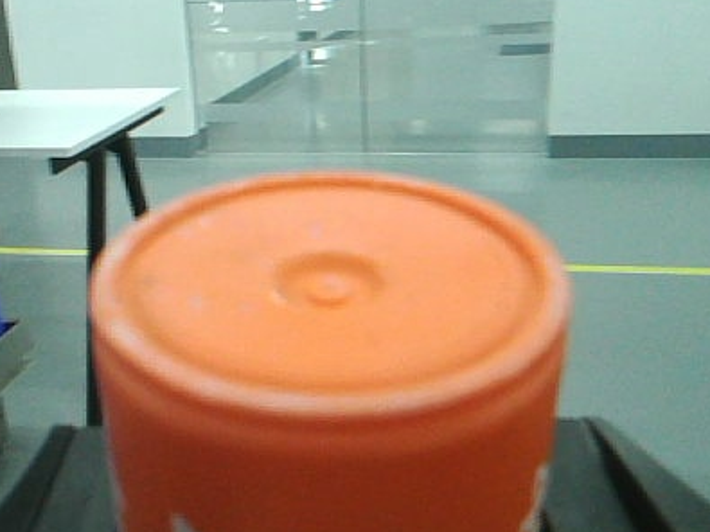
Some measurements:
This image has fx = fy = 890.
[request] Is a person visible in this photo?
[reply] No, none is visible.
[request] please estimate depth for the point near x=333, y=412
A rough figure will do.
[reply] Approx. 69 millimeters.
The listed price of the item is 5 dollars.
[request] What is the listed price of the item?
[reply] The listed price of the item is 5 dollars.
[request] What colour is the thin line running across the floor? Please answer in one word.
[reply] Yellow
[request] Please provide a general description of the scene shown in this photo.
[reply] A round orange object with a small circular dimple in its flat top fills much of the foreground. Behind it is an indoor space with a smooth grey floor, pale walls and glass panels. A white-topped table with dark legs stands on the left.
